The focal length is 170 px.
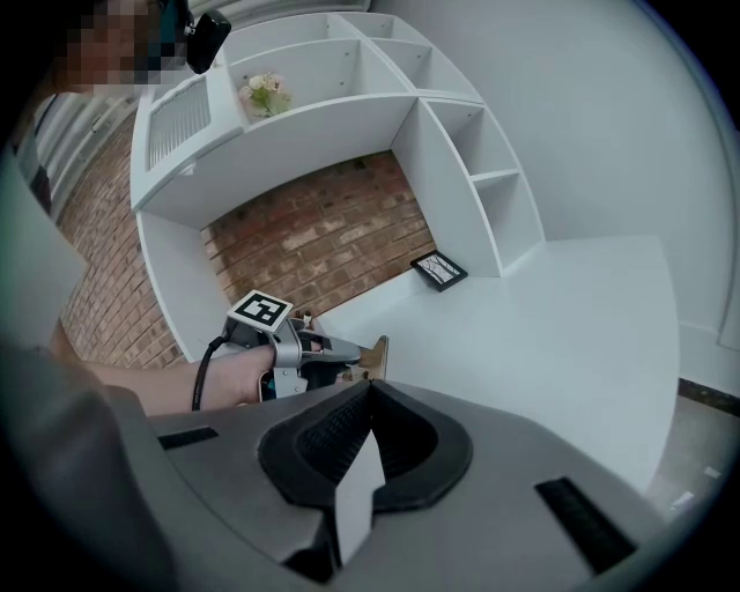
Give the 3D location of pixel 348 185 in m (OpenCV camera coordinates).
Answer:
(-0.086, -0.398, 0.570)

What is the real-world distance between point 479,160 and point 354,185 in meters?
0.469

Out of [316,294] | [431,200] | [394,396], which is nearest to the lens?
[394,396]

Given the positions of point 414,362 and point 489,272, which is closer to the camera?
point 414,362

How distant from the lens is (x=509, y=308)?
269 millimetres

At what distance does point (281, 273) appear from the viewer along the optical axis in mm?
553

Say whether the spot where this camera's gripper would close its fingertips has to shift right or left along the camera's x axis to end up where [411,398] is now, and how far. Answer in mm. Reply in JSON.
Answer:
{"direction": "right", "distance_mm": 27}

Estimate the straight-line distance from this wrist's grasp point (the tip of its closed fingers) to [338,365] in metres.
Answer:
0.155

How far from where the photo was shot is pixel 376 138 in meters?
0.430

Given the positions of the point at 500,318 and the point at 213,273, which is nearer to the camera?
the point at 500,318

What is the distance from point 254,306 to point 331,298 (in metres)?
0.402

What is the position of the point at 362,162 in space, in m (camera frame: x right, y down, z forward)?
(-0.037, -0.504, 0.569)

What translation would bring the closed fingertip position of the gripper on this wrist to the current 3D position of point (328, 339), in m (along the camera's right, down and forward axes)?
(-0.055, 0.010, 0.136)

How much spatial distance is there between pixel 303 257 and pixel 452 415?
0.598 m

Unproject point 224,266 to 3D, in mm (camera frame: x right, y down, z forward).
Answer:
(-515, -100, 500)

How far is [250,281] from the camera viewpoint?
530 mm

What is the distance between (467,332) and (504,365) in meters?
0.101

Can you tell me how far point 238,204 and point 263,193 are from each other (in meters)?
0.107

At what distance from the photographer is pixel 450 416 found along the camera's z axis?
0.062 metres

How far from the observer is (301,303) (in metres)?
0.581

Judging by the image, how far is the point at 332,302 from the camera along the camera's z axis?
0.606 metres

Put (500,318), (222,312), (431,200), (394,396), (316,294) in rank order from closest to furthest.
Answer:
(394,396)
(500,318)
(222,312)
(431,200)
(316,294)

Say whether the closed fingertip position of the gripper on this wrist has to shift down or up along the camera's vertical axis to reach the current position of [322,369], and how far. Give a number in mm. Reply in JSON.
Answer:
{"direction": "down", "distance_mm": 53}

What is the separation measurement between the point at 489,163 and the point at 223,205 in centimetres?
86.7

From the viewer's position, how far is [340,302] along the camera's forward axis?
61.2 centimetres

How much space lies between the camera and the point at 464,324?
29.7 centimetres
